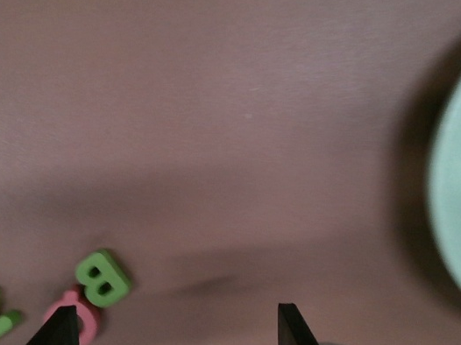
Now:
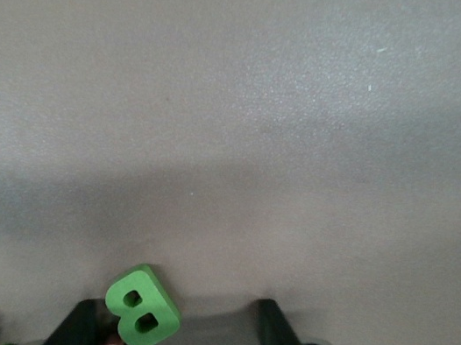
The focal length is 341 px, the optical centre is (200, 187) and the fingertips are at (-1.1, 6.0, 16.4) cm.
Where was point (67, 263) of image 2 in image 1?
[50, 250]
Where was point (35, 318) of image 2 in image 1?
[30, 290]
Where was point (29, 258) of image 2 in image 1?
[22, 249]
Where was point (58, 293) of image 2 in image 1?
[45, 272]
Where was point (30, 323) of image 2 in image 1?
[27, 294]
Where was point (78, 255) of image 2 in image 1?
[57, 244]
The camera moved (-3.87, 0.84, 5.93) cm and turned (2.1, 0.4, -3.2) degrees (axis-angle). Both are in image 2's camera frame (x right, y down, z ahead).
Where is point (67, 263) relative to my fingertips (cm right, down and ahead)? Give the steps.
Match in image 1: (50, 250)
Lens distortion: small
With the camera's turn undone = (50, 250) rotated by (-2.1, -0.4, 3.2) degrees = (42, 255)
Disparity in x = 42 - 67 = -25 px
Pixels from centre = 42 - 200 = -158 px
Depth = (focal length * move right - pixels from centre * move ahead) / disparity = (341 * (-3.87) - (-158) * 5.93) / (-25) = (-1319.67 - (-936.94)) / (-25) = -382.73 / (-25) = 15.3 cm
Right of the camera = (x - centre x) * depth / focal length = (67 - 200) * 15.3 / 341 = -6.0 cm
Down from the camera = (y - centre y) * depth / focal length = (263 - 187) * 15.3 / 341 = 3.4 cm
Offset = (right, down, depth) - fingertips = (-6.0, 3.4, 15.3) - (-1.1, 6.0, 16.4) = (-4.9, -2.6, -1.1) cm
Between the fingers? no
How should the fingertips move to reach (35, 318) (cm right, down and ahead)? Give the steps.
Match in image 1: (30, 290)
Lens distortion: small
With the camera's turn undone = (30, 290) rotated by (-2.1, -0.4, 3.2) degrees = (19, 294)
Disparity in y = 294 - 318 = -24 px
Pixels from centre = 294 - 187 = 107 px
Depth = (focal length * move down - pixels from centre * move ahead) / disparity = (341 * 0.84 - 107 * 5.93) / (-24) = (286.44 - 634.51) / (-24) = -348.07 / (-24) = 14.5 cm
Right of the camera: about -7.1 cm
Down from the camera: about 5.7 cm
Offset = (right, down, depth) - fingertips = (-7.1, 5.7, 14.5) - (-1.1, 6.0, 16.4) = (-6.0, -0.3, -1.9) cm
Between the fingers? no
